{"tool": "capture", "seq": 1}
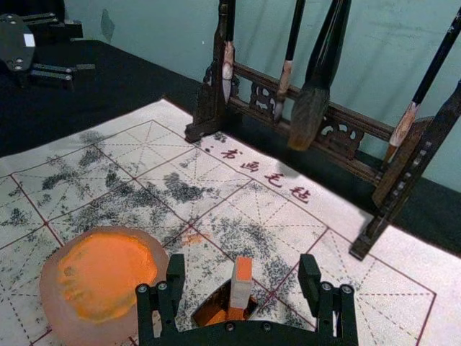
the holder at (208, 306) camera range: 18.8 centimetres.
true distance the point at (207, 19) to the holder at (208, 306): 46.0 centimetres.
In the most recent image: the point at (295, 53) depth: 40.4 centimetres.
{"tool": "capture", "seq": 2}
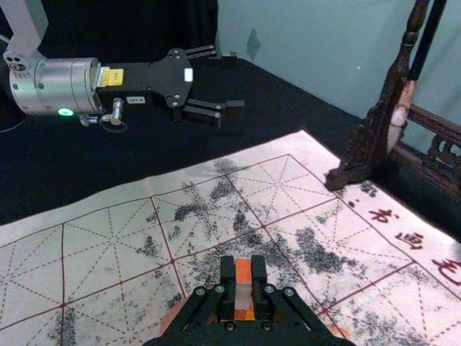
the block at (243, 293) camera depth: 15.5 centimetres.
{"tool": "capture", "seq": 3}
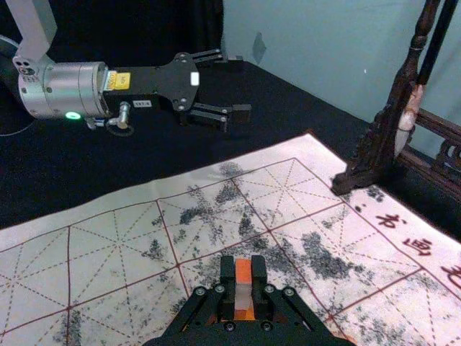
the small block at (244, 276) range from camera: 14.8 centimetres.
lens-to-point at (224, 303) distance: 13.5 centimetres.
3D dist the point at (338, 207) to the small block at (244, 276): 20.4 centimetres.
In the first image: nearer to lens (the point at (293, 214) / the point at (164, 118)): The point at (293, 214).
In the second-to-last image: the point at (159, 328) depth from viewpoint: 22.3 centimetres.
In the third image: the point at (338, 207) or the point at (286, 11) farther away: The point at (286, 11).
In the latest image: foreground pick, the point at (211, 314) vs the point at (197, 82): The point at (211, 314).
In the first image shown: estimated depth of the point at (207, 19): 48.3 centimetres.
